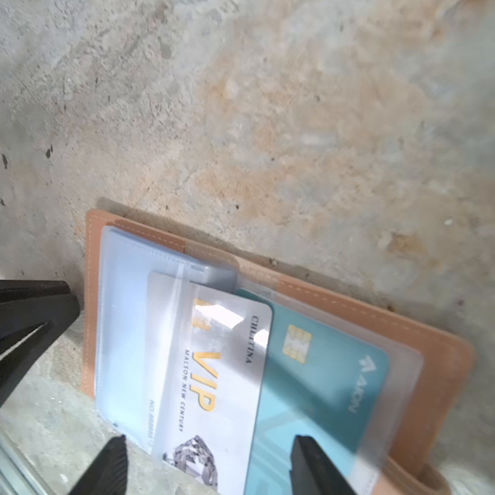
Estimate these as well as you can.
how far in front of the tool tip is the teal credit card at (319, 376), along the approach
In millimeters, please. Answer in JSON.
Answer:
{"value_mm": 21}
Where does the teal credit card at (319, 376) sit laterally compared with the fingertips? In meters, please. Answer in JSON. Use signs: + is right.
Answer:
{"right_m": 0.037}
